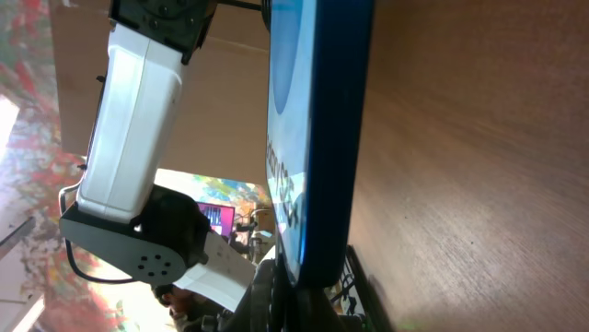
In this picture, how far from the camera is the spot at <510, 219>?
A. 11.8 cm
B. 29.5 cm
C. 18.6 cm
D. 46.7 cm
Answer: B.
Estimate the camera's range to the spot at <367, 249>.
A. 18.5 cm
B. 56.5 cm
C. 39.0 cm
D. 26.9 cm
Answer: B.
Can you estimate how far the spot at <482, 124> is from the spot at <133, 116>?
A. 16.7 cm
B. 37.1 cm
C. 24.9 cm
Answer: B.
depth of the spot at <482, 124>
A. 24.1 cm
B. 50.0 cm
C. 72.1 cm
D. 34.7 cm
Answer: D.
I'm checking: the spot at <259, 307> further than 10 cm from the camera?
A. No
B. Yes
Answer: A.
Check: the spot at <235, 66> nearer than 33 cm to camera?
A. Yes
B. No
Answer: B.
